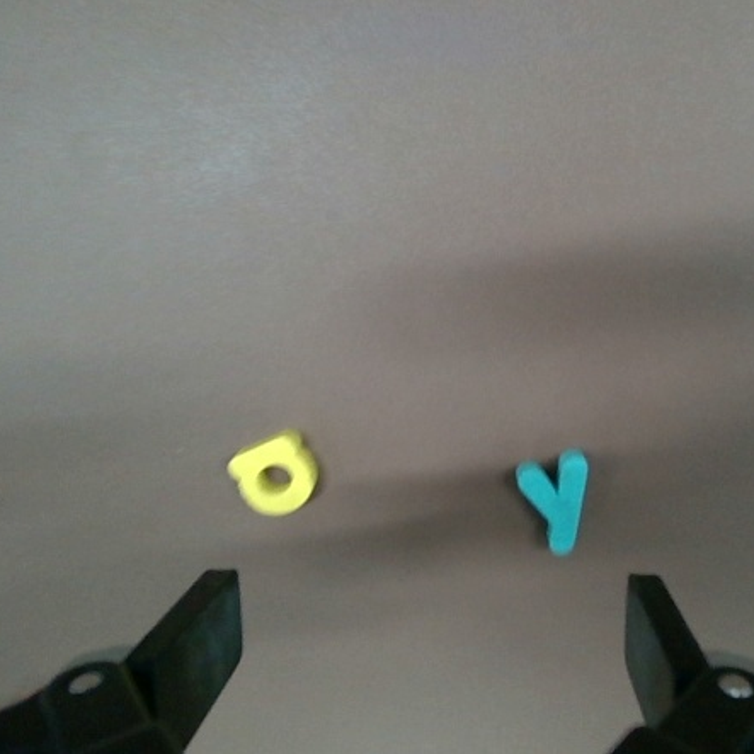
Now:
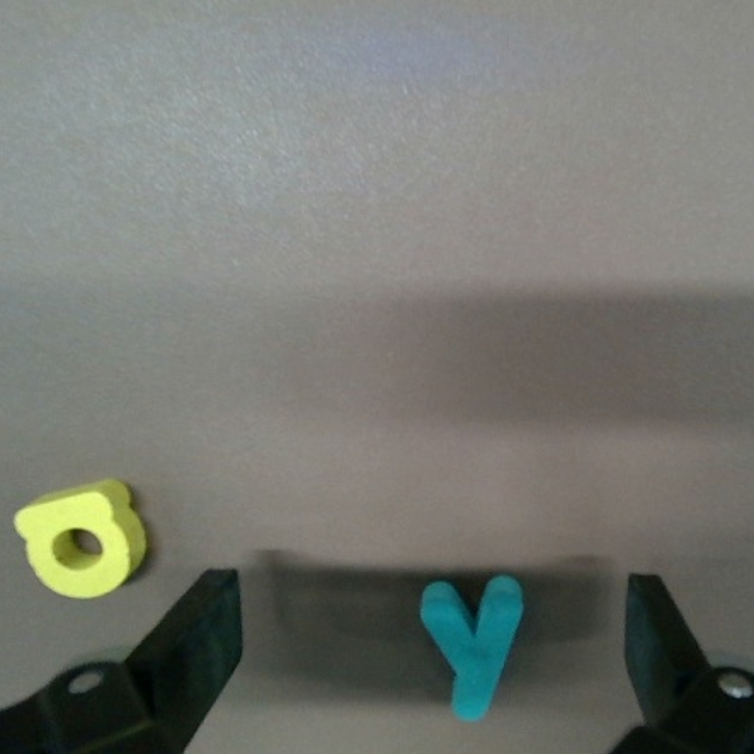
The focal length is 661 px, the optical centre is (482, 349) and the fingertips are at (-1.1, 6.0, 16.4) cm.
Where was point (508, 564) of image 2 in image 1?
[572, 441]
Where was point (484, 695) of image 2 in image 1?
[571, 532]
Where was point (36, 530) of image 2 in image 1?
[243, 472]
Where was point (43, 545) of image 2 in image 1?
[249, 482]
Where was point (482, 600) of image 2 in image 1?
[558, 468]
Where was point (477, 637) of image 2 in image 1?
[559, 494]
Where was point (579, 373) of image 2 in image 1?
[600, 300]
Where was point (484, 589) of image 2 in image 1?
[558, 461]
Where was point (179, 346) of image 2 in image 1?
[317, 325]
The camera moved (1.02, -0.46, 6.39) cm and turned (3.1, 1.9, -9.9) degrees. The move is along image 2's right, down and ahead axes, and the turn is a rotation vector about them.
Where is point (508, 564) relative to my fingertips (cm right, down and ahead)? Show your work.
In image 1: (572, 441)
Lens distortion: small
Corrected for the turn = (572, 441) rotated by (-3.1, -1.9, 9.9) degrees = (530, 490)
Parallax in y = 490 - 564 = -74 px
Pixels from centre = 490 - 349 = 141 px
Depth = (focal length * move down - pixels from centre * move ahead) / parallax = (661 * (-0.46) - 141 * 6.39) / (-74) = (-304.06 - 900.99) / (-74) = -1205.05 / (-74) = 16.3 cm
Right of the camera = (x - centre x) * depth / focal length = (508 - 482) * 16.3 / 661 = 0.6 cm
Down from the camera = (y - centre y) * depth / focal length = (564 - 349) * 16.3 / 661 = 5.3 cm
From the fingertips = (right, down, depth) - fingertips = (0.6, 5.3, 16.3) - (-1.1, 6.0, 16.4) = (1.7, -0.7, -0.1) cm
Between the fingers? yes
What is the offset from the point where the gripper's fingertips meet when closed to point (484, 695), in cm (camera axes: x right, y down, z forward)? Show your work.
In image 1: (571, 532)
Lens distortion: small
Corrected for the turn = (571, 532) rotated by (-3.1, -1.9, 9.9) degrees = (514, 581)
Parallax in y = 581 - 695 = -114 px
Pixels from centre = 581 - 349 = 232 px
Depth = (focal length * move down - pixels from centre * move ahead) / parallax = (661 * (-0.46) - 232 * 6.39) / (-114) = (-304.06 - 1482.48) / (-114) = -1786.54 / (-114) = 15.7 cm
Right of the camera = (x - centre x) * depth / focal length = (484 - 482) * 15.7 / 661 = 0.0 cm
Down from the camera = (y - centre y) * depth / focal length = (695 - 349) * 15.7 / 661 = 8.2 cm
From the fingertips = (right, down, depth) - fingertips = (0.0, 8.2, 15.7) - (-1.1, 6.0, 16.4) = (1.1, 2.2, -0.7) cm
Between the fingers? no
